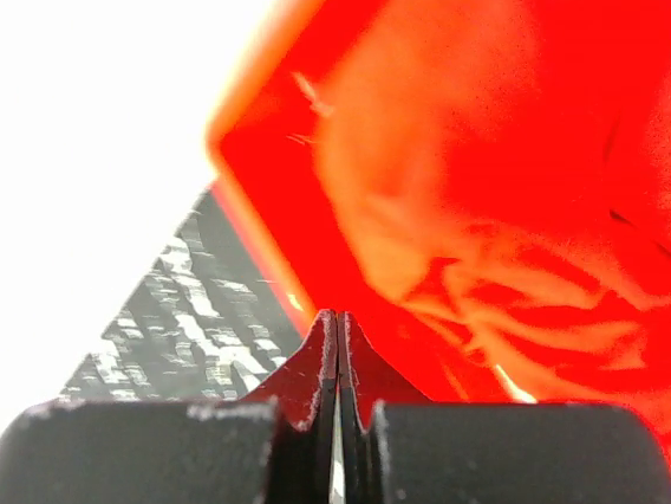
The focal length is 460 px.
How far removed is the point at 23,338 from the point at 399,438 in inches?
21.24

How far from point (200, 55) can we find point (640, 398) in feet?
0.998

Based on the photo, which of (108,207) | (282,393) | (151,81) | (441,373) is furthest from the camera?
(108,207)

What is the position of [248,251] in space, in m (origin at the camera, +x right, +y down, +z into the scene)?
(-0.075, 0.000, 0.402)

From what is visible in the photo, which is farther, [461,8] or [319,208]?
[319,208]

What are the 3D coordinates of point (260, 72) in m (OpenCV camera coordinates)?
(-0.041, -0.098, 0.256)

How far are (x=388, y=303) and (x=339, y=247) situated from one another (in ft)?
0.157

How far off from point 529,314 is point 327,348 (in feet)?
0.517

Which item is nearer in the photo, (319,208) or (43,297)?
(319,208)

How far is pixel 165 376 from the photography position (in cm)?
50.8

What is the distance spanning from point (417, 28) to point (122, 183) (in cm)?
23.7

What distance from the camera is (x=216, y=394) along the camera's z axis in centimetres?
46.4

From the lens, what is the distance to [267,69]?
0.254 m

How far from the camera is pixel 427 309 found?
0.882 ft

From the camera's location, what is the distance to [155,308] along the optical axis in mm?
495

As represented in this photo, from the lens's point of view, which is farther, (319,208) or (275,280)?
(275,280)

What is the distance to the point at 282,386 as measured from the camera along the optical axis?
8.8 cm

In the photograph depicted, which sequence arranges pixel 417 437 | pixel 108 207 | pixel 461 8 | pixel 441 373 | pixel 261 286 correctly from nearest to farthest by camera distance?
pixel 417 437, pixel 461 8, pixel 441 373, pixel 108 207, pixel 261 286

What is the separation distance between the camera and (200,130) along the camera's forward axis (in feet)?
1.122

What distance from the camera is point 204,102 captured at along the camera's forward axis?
1.053ft

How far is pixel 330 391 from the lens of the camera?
0.282ft

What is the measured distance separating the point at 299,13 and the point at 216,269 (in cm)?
25.3

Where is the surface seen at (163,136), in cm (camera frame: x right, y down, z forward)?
(-12.1, -8.1, 32.7)
